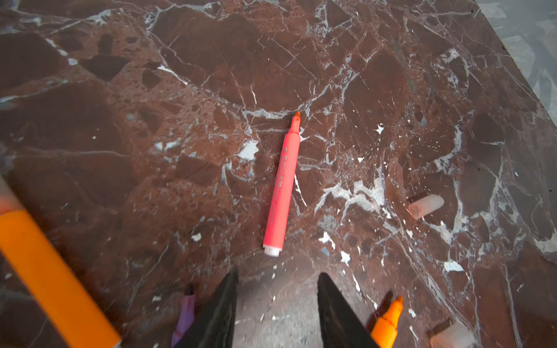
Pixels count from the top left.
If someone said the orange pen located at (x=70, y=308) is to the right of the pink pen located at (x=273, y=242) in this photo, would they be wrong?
yes
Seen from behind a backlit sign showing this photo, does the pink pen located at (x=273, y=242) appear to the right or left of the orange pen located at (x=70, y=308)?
left
